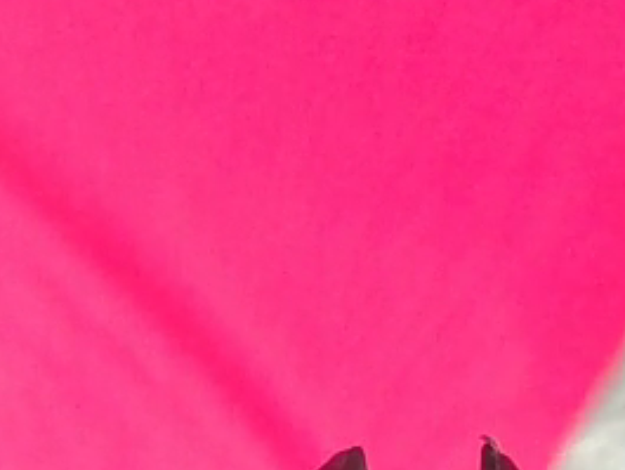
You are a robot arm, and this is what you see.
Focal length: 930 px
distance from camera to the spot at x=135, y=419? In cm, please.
~27.5 cm

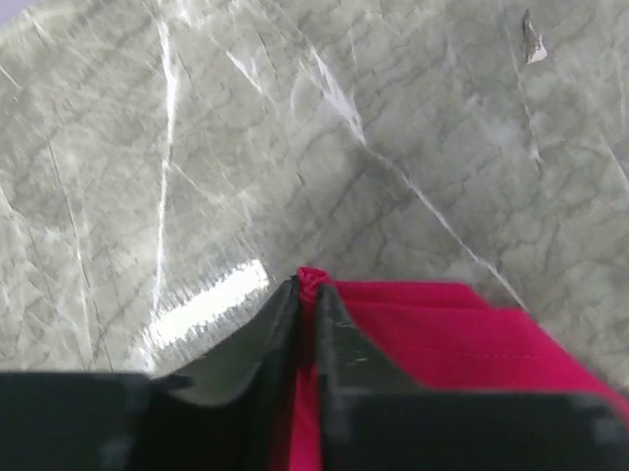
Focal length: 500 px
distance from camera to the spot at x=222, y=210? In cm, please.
~15.5 cm

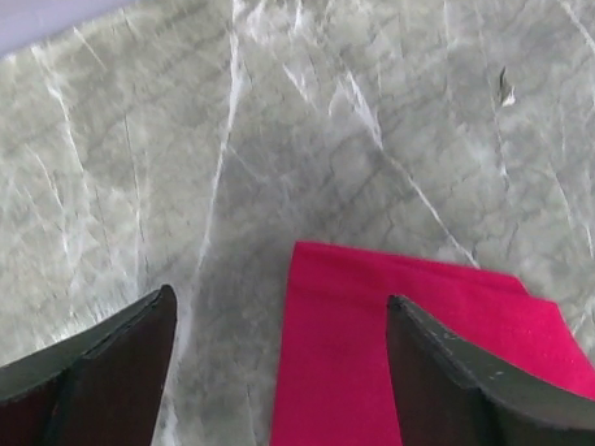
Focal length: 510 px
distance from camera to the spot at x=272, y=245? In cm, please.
~19.5 cm

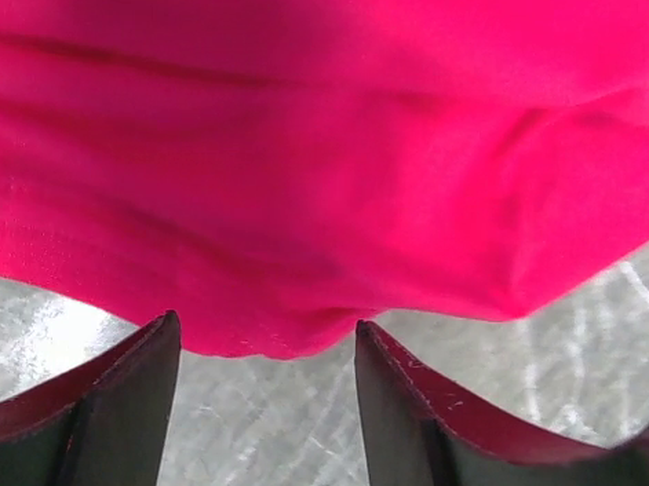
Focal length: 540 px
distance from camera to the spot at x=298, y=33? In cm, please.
~14.9 cm

